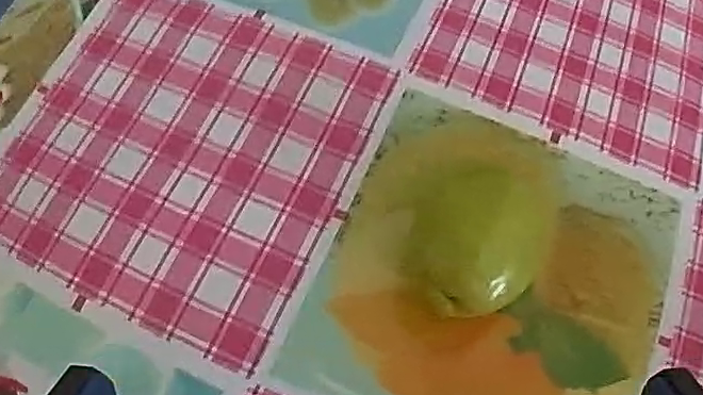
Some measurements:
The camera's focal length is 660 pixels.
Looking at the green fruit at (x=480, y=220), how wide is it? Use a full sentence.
A grasp on the green fruit at (x=480, y=220) requires a jaw opening of about 4.0 cm.
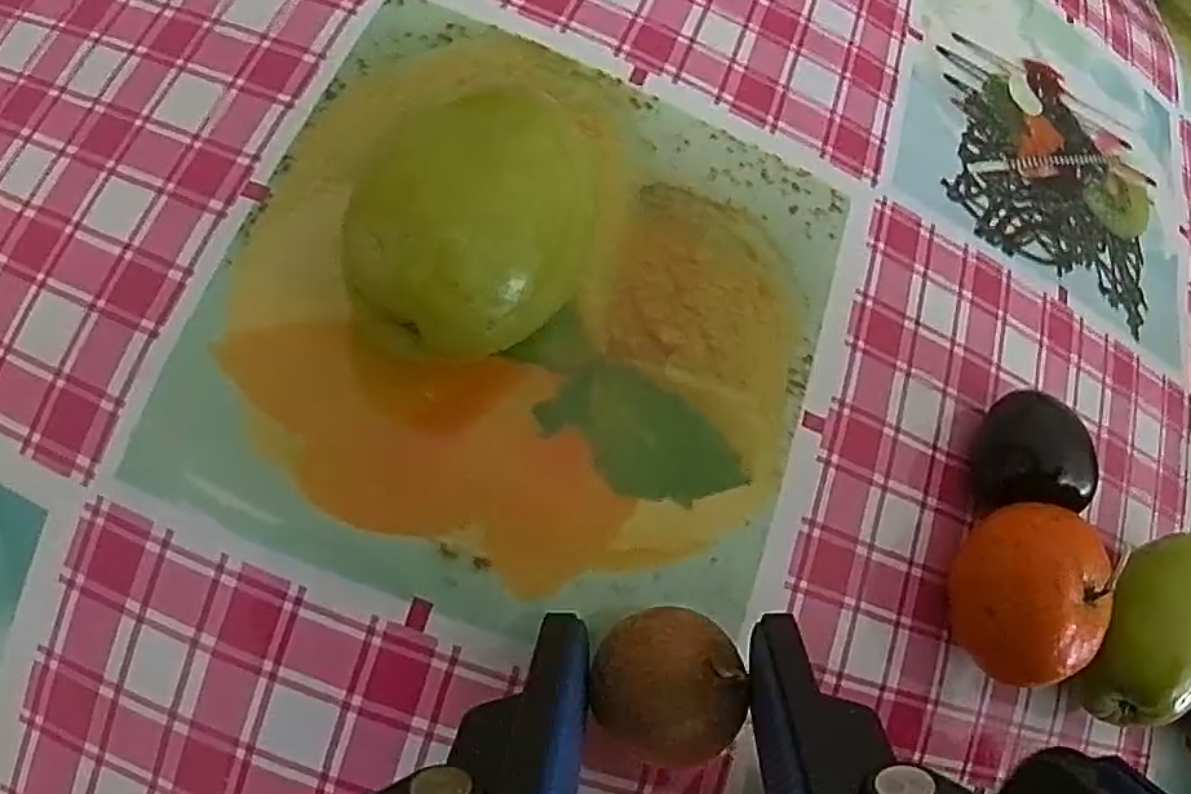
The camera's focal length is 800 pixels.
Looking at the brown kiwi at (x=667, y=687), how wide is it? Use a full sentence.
A grasp on the brown kiwi at (x=667, y=687) requires a jaw opening of about 2.5 cm.
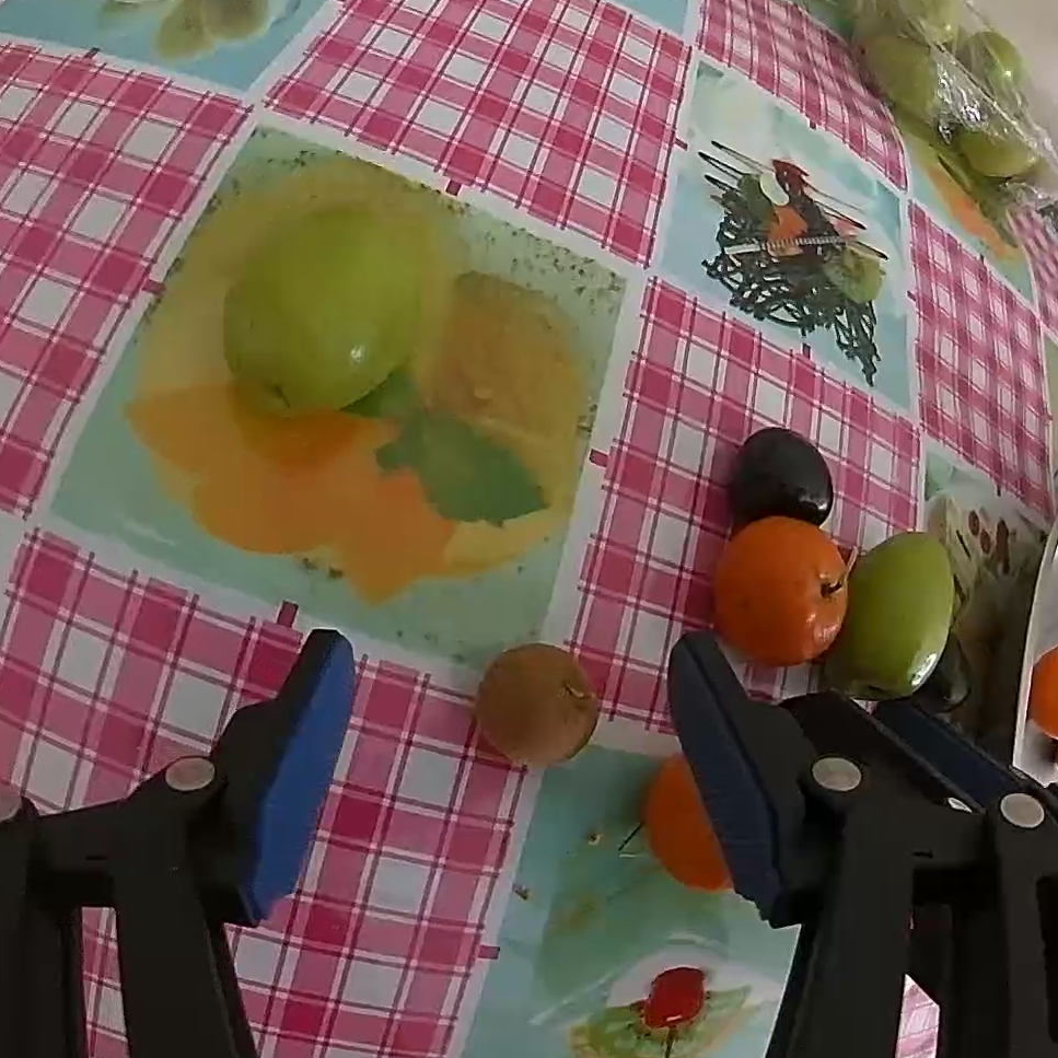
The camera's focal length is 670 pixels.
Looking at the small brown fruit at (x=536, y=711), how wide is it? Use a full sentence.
A grasp on the small brown fruit at (x=536, y=711) requires a jaw opening of about 2.3 cm.
